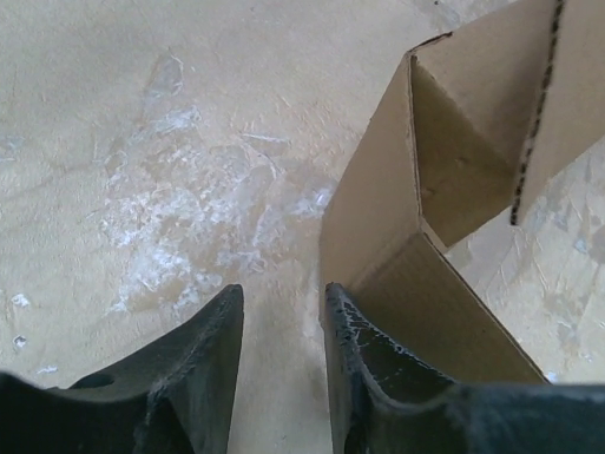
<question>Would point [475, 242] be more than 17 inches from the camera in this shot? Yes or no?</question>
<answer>no</answer>
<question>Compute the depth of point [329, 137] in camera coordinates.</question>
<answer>Point [329, 137] sits about 8.6 inches away.</answer>
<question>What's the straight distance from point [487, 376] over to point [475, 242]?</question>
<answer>About 4.3 inches apart.</answer>
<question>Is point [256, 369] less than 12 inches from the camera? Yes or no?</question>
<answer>yes</answer>
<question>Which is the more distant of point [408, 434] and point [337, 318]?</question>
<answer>Point [337, 318] is more distant.</answer>
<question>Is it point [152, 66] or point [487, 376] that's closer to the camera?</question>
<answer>That would be point [487, 376].</answer>
